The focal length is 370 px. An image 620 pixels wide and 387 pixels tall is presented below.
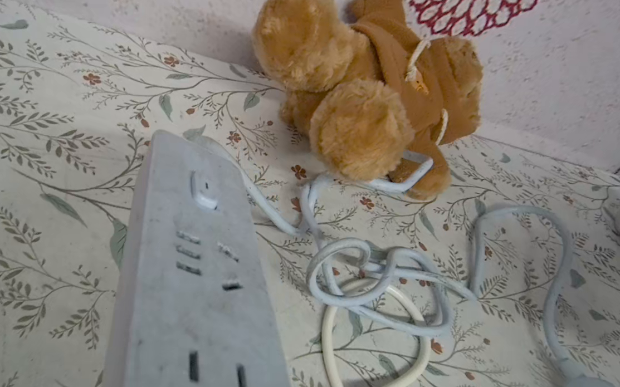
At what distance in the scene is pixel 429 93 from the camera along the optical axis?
39.8cm

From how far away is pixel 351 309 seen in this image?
290 mm

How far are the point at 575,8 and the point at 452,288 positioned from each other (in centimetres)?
36.2

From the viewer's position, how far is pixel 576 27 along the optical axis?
54.9cm

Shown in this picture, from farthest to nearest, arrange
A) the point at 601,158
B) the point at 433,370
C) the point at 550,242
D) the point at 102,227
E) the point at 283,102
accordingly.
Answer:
the point at 601,158
the point at 550,242
the point at 283,102
the point at 433,370
the point at 102,227

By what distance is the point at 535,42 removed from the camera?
55.1cm

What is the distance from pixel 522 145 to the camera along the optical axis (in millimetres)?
656

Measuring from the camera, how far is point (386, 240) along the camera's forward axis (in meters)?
0.367

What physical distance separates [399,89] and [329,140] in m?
0.128

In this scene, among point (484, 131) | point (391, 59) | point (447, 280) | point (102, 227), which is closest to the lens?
point (102, 227)

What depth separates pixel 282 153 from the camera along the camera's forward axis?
0.371m

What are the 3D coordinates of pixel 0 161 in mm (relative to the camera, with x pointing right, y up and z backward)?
(-218, 24, -222)

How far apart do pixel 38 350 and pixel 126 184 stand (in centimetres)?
12.9

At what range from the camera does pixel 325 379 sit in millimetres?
254

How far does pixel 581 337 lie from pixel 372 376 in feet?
0.791

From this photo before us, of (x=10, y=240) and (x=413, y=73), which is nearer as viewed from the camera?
(x=10, y=240)

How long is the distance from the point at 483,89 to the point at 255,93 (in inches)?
12.85

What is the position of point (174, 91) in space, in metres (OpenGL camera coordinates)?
(-0.132, 0.094, -0.353)

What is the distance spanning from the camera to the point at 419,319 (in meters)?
0.324

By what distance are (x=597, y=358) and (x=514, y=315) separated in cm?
8.2

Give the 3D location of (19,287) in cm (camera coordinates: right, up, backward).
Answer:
(-17.2, -5.1, -18.5)

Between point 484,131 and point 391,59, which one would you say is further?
point 484,131
